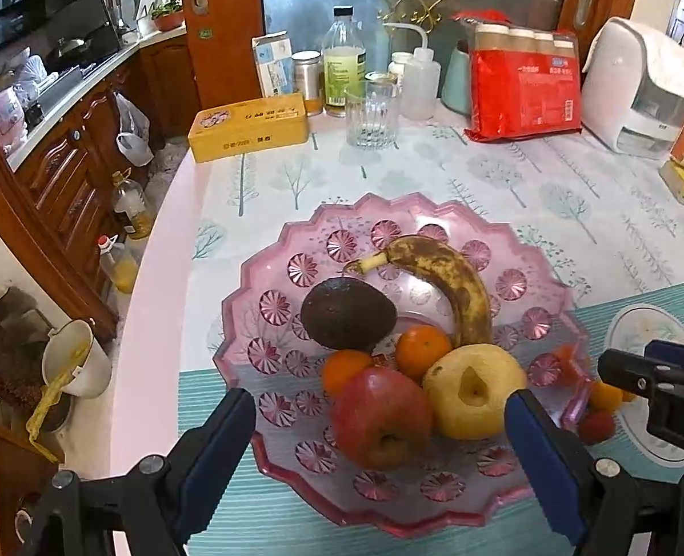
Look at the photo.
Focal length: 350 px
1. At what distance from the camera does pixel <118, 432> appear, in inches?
About 10.0 in
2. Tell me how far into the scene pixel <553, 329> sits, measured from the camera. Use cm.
About 24.4 cm
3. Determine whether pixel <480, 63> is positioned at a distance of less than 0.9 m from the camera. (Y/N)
Y
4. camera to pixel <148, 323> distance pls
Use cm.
About 32.6 cm
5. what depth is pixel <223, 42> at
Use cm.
About 51.2 cm
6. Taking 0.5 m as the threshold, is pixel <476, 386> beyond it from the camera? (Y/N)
N
